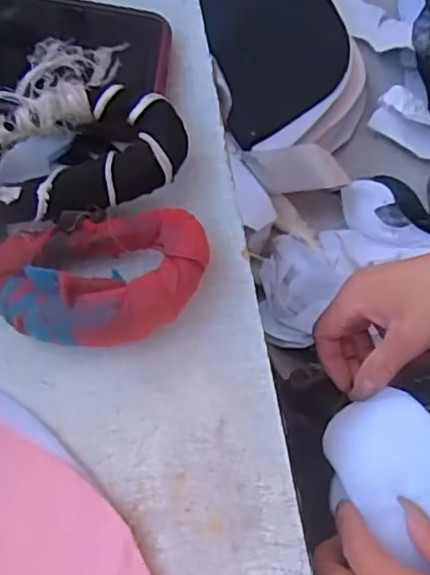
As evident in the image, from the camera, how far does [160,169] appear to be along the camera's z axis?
1.020 ft

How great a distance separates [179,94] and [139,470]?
8.32 inches

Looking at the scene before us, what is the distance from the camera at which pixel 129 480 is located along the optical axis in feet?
0.940

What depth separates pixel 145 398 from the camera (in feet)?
0.983

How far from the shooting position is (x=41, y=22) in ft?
1.188

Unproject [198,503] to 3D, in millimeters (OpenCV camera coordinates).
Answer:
(-8, 103, 281)

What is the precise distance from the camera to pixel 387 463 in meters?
0.338

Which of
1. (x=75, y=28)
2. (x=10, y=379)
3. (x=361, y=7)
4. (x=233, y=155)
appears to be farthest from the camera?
(x=361, y=7)

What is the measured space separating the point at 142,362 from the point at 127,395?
1.8cm

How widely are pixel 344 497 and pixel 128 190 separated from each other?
0.207 m

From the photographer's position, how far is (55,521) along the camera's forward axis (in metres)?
0.267

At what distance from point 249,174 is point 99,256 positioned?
19.57 inches

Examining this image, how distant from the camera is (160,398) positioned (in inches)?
11.78

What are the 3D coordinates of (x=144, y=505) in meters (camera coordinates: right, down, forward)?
(-0.034, 0.104, 0.282)

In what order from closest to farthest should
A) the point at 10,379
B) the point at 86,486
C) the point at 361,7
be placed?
the point at 86,486
the point at 10,379
the point at 361,7

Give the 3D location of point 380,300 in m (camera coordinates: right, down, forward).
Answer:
(0.100, 0.008, 0.364)

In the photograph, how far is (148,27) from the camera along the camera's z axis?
14.37 inches

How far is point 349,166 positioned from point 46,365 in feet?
2.026

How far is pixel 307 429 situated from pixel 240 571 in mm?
400

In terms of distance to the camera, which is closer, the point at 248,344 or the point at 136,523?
the point at 136,523

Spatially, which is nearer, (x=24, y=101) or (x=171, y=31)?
(x=24, y=101)

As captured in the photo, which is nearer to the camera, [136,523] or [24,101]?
[136,523]

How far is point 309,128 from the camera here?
2.590 ft
